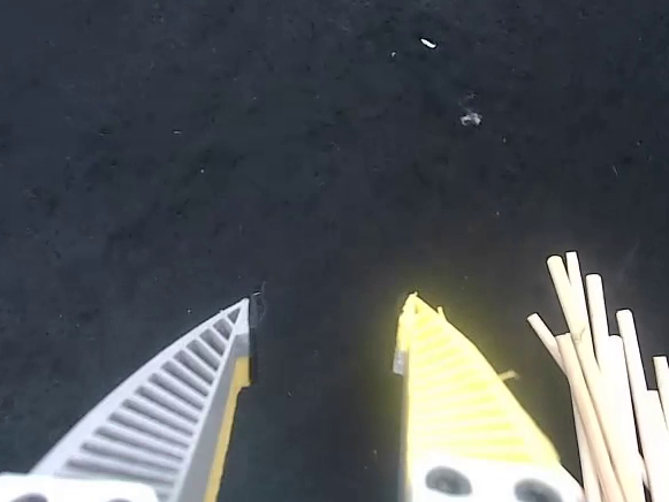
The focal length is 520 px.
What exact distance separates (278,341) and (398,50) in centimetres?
13.2

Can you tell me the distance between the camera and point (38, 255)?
19.1 cm

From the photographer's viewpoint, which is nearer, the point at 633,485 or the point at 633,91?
the point at 633,485

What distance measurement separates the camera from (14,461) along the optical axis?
18.0cm

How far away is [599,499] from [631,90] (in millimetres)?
172

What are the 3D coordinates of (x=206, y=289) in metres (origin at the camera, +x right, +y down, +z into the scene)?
(-0.049, 0.015, 0.198)

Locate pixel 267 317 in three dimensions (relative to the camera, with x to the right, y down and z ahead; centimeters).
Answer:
(-2.6, 2.5, 20.1)

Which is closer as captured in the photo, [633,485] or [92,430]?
[92,430]

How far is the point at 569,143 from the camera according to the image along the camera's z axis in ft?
0.757

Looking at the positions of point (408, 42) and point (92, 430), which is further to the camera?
point (408, 42)

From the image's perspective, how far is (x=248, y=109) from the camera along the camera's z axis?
0.210 metres

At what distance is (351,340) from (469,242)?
0.063m

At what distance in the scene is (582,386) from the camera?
0.211 metres

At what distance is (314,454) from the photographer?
19.6cm

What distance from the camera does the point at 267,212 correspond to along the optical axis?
8.09 inches

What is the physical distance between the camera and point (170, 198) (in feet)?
0.656

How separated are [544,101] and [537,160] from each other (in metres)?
0.027

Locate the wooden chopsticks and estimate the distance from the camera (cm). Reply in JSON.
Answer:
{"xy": [609, 387], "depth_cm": 21.4}
